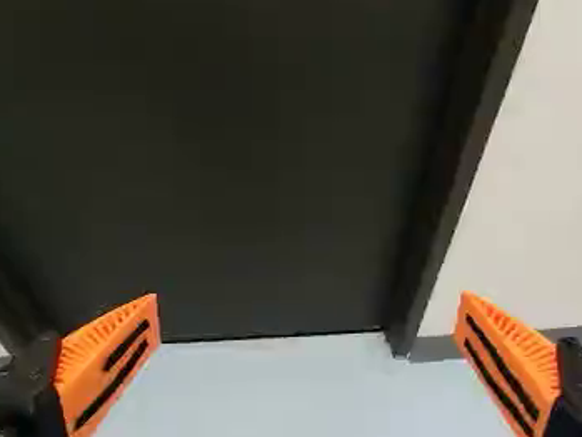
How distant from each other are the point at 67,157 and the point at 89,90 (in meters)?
0.16

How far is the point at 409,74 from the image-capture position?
0.68 m

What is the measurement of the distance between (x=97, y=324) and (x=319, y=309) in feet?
3.19

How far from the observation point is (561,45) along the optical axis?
59.4 centimetres

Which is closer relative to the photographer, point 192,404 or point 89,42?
point 89,42

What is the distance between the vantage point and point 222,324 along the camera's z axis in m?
1.11

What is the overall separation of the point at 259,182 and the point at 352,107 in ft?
0.80

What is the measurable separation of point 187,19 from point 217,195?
13.70 inches

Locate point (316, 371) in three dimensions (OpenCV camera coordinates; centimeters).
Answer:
(6.6, 40.7, 106.4)

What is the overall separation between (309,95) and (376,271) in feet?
1.62

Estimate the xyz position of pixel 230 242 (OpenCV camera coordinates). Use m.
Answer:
(-0.141, 0.055, 0.928)

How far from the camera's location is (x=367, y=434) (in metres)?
0.94

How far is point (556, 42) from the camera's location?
1.939ft

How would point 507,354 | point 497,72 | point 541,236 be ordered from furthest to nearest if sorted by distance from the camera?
point 541,236, point 497,72, point 507,354

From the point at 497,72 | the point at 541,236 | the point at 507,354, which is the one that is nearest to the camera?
the point at 507,354

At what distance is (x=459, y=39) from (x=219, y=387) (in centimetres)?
95.1

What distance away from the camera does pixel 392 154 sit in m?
0.78

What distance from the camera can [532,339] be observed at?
0.14 m

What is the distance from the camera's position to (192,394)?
1.03 m

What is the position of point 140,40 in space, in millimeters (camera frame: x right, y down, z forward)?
(-241, -285, 638)

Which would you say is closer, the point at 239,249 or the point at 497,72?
the point at 497,72

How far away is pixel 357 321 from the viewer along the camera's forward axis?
112.5cm
